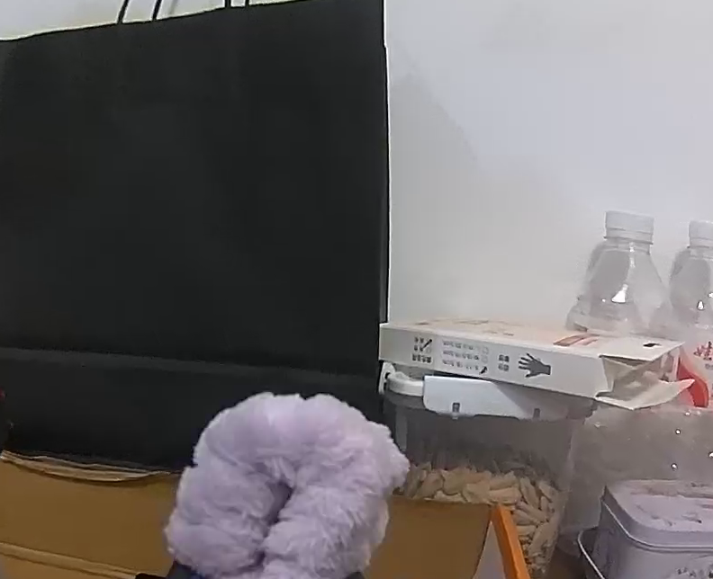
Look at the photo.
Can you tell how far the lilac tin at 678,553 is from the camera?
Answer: about 30.2 cm
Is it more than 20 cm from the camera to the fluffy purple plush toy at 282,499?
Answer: no
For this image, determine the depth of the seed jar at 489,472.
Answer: about 35.0 cm
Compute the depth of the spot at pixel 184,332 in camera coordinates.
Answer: about 34.7 cm
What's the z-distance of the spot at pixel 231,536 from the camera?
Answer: about 10.9 cm
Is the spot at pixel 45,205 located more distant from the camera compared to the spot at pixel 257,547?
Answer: yes
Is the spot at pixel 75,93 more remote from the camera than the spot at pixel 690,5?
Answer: no
